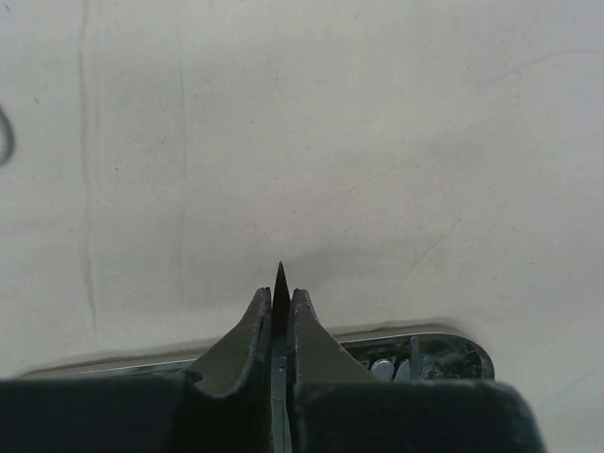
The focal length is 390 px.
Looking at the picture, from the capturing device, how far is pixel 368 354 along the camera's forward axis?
184mm

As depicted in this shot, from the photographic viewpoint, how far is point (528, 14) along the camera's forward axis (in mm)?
141

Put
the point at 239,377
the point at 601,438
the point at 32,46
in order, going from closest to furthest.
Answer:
the point at 239,377 < the point at 32,46 < the point at 601,438

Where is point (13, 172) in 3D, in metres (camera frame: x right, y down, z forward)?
(-0.113, -0.021, 0.152)

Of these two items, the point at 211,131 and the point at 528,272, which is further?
the point at 528,272

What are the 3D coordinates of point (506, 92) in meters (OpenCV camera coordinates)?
(0.081, -0.053, 0.150)

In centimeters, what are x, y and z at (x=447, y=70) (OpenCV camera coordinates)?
(5.6, -6.0, 14.7)

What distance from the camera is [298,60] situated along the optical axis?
0.143m

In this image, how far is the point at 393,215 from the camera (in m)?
0.164

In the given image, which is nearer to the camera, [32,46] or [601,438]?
[32,46]

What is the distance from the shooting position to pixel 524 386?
0.198 metres

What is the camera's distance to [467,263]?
17.3cm

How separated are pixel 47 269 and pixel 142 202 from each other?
0.053 m

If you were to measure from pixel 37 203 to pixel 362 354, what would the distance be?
6.14 inches

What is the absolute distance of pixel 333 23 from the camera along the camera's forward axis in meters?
0.140

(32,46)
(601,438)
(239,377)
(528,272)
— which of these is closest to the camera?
(239,377)

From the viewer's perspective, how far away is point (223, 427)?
0.048 metres

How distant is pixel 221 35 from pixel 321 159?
58mm

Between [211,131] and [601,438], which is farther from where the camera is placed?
[601,438]

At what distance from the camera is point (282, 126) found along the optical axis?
15.1cm

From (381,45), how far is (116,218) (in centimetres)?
12.5

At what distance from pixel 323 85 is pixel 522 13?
0.078 metres

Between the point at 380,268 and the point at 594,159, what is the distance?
0.334ft
